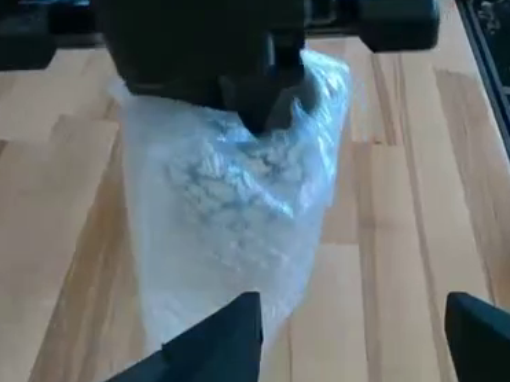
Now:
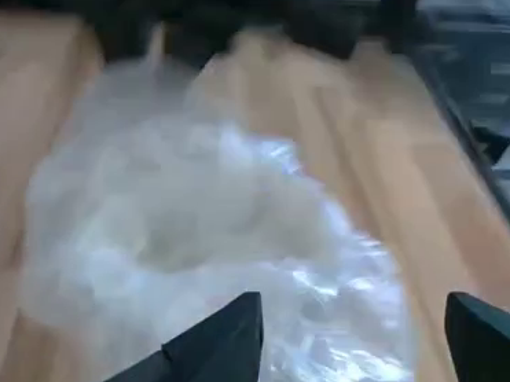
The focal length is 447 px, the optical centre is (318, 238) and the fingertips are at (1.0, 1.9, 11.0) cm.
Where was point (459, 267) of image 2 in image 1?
[458, 188]
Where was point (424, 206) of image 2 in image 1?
[436, 123]
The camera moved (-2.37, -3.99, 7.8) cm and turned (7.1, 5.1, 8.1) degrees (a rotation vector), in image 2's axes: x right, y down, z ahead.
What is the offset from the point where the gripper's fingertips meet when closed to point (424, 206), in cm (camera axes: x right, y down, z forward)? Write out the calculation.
Same point in image 1: (436, 123)
Lens distortion: small
Corrected for the turn = (436, 123) rotated by (-7.1, -5.1, -8.1) degrees = (379, 170)
Disparity in x = 379 - 424 = -45 px
Pixels from centre = 379 - 318 = 61 px
Depth = (focal length * move right - pixels from centre * move ahead) / disparity = (447 * (-2.37) - 61 * 7.8) / (-45) = (-1059.39 - 475.8) / (-45) = -1535.19 / (-45) = 34.1 cm
Right of the camera = (x - centre x) * depth / focal length = (424 - 318) * 34.1 / 447 = 8.1 cm
Down from the camera = (y - centre y) * depth / focal length = (206 - 238) * 34.1 / 447 = -2.4 cm
From the fingertips = (right, down, depth) - fingertips = (8.1, -2.4, 34.1) - (1.0, 1.9, 11.0) = (7.1, -4.3, 23.1) cm
If I closed now, would that point be between the fingertips? no
